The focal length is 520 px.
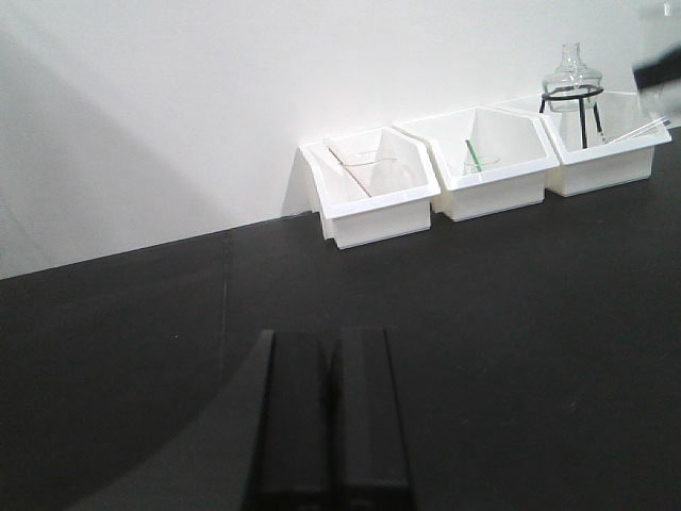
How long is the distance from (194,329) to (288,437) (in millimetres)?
521

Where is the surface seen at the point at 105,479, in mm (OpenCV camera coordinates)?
(-163, 181, 386)

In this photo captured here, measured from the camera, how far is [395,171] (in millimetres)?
756

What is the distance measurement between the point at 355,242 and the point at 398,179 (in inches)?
4.54

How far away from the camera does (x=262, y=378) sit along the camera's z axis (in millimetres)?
95

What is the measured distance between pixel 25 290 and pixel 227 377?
46.9 centimetres

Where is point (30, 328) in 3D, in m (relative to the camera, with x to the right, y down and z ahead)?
(-0.370, 0.119, 0.656)

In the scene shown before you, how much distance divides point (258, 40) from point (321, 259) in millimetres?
361

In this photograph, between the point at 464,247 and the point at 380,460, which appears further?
the point at 464,247

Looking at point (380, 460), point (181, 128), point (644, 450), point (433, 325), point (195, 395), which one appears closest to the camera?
point (380, 460)

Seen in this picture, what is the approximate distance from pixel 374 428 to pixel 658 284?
0.507 metres

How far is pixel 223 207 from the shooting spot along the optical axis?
880 mm

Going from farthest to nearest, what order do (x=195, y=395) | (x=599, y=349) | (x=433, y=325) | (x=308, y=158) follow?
(x=308, y=158) → (x=433, y=325) → (x=195, y=395) → (x=599, y=349)

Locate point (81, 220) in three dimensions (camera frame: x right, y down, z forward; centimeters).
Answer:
(-39.6, -1.8, 84.6)

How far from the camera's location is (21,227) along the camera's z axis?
2.733ft

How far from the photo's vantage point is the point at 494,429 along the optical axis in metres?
0.362

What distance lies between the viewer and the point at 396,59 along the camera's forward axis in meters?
0.853

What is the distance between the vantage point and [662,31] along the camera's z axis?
937 millimetres

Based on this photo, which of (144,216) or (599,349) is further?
(144,216)

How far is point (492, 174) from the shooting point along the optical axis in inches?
26.94

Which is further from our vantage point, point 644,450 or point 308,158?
point 308,158

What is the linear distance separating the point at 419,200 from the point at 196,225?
39.6 cm

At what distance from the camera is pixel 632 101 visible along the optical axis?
0.742 m
